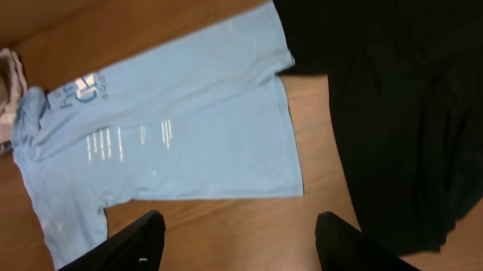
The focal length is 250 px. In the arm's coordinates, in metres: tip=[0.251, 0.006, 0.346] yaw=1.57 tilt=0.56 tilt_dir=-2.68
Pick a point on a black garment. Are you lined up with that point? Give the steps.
Black garment: pixel (396, 48)
Where the gripper would land: (294, 167)
Error right in the image ≈ 0.166 m
Error up in the image ≈ 0.198 m
Image right, in the arm's axes = (cos(yaw), sin(yaw)) = (cos(1.57), sin(1.57)) = (0.001, 1.000)
Image up, in the arm's axes = (-sin(yaw), cos(yaw)) = (-1.000, 0.001)
Move = error right * image right + error up * image up = 0.166 * (0.001, 1.000) + 0.198 * (-1.000, 0.001) = (-0.198, 0.166) m
New position = tip + move = (0.251, 0.006) + (-0.198, 0.166) = (0.053, 0.172) m
Distance to move = sqrt((-0.198)^2 + 0.166^2) = 0.258 m
Lined up (within 0.02 m)? 0.258 >= 0.02, so no
